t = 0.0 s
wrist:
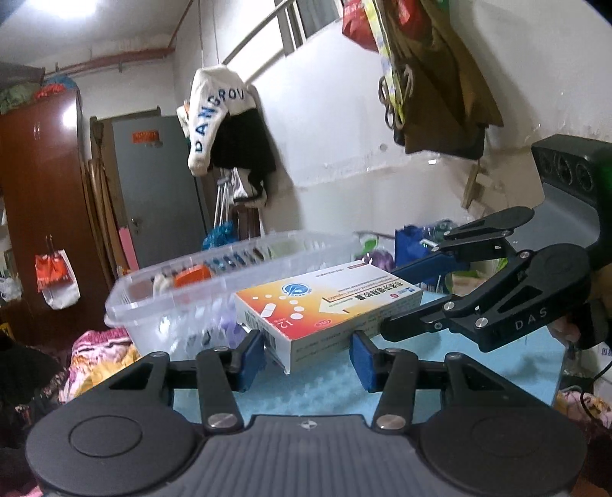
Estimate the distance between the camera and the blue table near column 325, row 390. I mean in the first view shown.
That's 0.27 m.
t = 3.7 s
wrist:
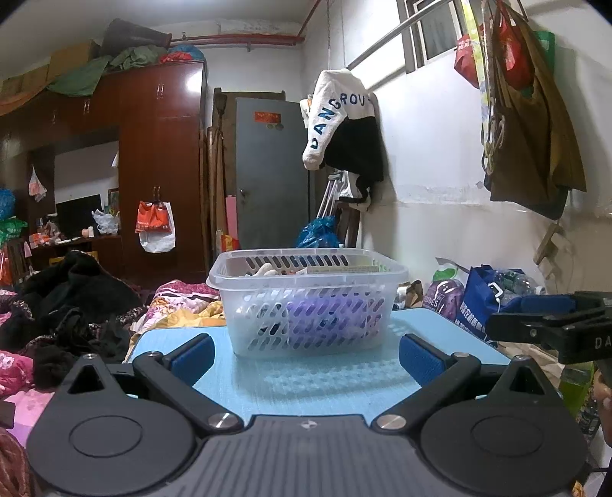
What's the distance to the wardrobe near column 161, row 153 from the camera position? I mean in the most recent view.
2.14 m, roughly.
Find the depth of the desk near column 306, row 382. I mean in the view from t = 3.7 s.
Somewhere near 0.35 m.
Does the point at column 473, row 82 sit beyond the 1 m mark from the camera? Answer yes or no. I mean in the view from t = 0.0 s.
No
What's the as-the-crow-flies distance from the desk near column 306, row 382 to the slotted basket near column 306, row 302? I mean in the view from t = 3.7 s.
0.11 m or so.
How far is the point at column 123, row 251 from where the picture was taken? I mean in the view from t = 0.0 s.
It's about 2.28 m away.
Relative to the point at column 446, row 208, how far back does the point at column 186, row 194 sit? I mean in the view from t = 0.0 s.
Around 1.75 m, I think.
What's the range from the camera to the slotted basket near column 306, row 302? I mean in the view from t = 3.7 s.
About 0.39 m.
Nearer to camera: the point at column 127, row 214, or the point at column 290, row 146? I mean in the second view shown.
The point at column 127, row 214 is closer to the camera.
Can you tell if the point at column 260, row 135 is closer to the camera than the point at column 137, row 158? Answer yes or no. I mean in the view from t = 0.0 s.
Yes
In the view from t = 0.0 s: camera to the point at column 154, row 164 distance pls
Approximately 2.32 m.
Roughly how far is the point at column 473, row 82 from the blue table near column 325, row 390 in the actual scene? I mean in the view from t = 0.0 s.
Around 0.73 m, point to point.
